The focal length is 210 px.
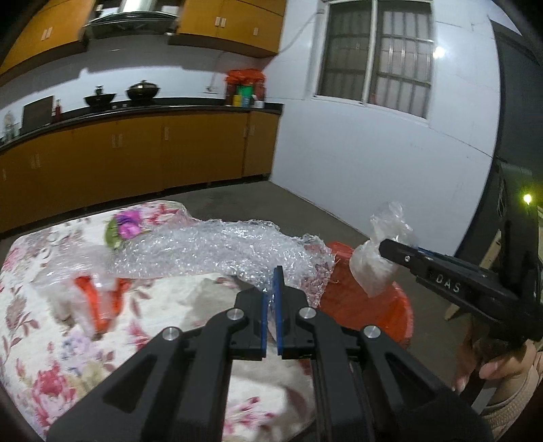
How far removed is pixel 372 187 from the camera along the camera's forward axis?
1.402m

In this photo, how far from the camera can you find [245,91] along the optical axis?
1.905 metres

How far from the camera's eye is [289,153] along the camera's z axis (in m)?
1.986

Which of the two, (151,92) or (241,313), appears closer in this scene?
(241,313)

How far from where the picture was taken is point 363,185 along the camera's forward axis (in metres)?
1.455

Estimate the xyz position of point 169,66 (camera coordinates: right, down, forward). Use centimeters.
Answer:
(-100.3, -155.0, 146.0)

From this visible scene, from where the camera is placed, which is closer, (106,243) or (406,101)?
(106,243)

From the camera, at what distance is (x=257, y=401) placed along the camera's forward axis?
0.160 metres

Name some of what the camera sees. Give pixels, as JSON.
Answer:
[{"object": "bubble wrap sheet", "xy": [220, 252]}, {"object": "red-and-white wrapper", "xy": [91, 296]}, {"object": "floral cloth", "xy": [40, 340]}]

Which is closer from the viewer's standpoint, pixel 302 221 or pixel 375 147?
pixel 375 147

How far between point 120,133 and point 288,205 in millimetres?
1518

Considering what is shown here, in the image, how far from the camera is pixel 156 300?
0.837ft

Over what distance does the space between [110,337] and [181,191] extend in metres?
1.725

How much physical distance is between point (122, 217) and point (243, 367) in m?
0.342

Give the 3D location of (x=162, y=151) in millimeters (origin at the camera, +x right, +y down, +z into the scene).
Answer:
(-852, -560, 1436)

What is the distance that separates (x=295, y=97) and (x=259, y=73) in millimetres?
625

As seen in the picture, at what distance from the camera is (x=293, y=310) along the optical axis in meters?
0.080

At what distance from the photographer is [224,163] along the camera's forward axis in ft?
6.081
